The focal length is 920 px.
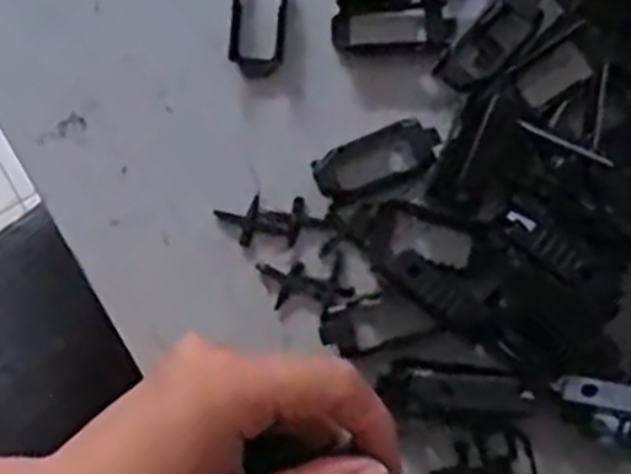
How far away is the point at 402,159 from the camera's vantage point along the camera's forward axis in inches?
14.38

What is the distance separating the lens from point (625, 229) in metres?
0.350

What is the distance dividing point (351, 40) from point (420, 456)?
0.166 metres

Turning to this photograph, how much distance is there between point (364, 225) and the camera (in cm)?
36.4

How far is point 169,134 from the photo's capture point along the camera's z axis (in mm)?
372

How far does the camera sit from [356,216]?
14.34 inches

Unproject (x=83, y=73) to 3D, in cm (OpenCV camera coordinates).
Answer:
(-9.5, -6.7, 37.2)

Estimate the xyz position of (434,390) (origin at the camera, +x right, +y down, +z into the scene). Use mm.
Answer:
(44, 57, 352)

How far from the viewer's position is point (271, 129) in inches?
14.69

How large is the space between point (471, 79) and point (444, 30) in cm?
2.4

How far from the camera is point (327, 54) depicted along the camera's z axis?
1.241 ft

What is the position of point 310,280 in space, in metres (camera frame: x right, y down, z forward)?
(-0.002, 0.017, 0.361)

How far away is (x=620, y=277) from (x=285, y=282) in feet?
0.410

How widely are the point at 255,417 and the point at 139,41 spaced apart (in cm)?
17.3

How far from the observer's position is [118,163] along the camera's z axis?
36.8 cm

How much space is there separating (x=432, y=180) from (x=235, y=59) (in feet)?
0.305

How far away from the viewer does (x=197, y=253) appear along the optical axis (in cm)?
36.3

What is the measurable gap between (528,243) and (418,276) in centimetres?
4.3
